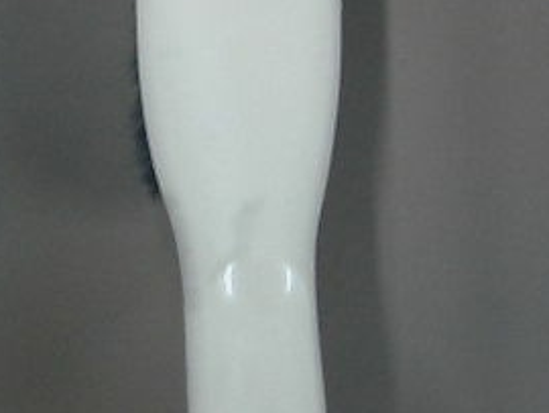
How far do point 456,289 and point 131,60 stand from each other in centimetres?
10.0

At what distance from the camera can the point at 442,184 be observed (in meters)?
0.245

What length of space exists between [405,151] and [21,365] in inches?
4.31

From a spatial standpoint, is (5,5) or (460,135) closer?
(5,5)

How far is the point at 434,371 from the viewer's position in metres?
0.242

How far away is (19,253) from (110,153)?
33mm

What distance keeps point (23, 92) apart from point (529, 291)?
0.137 m

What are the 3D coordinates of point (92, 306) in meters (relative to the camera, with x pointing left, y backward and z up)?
(0.044, -0.227, -0.024)

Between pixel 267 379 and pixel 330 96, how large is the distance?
52 mm

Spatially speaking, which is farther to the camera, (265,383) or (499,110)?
(499,110)

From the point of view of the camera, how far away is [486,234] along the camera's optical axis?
247 millimetres

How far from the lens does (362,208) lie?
0.790 ft

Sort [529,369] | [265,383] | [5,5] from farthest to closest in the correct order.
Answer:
[529,369] → [5,5] → [265,383]

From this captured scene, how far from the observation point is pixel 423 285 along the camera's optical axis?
0.796 ft

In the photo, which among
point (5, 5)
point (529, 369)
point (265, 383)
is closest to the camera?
point (265, 383)

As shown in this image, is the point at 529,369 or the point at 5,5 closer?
the point at 5,5

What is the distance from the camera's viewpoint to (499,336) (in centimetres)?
24.6

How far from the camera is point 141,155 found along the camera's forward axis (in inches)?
9.08

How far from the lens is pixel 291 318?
0.534 feet

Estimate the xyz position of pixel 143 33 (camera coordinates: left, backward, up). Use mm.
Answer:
(25, -175, 32)

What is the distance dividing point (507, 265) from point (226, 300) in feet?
0.355

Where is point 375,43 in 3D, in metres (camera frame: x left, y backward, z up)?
(-0.026, -0.244, 0.042)

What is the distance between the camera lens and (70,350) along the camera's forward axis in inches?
8.86
